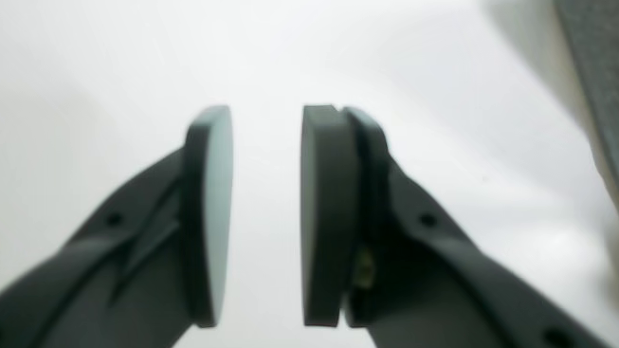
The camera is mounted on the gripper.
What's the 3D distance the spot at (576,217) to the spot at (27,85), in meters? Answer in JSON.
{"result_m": 0.224}
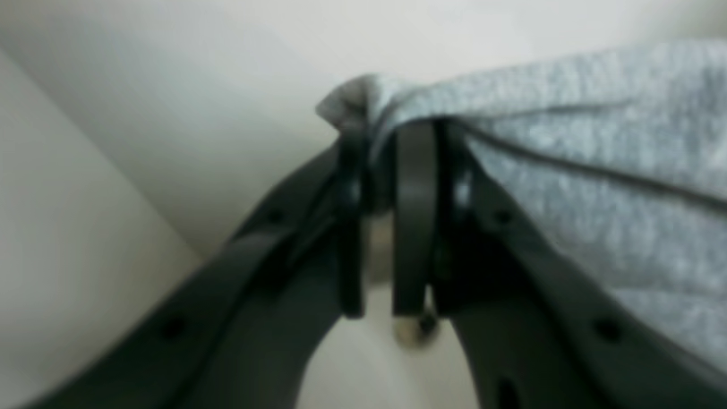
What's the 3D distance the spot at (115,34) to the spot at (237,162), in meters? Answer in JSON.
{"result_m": 0.206}
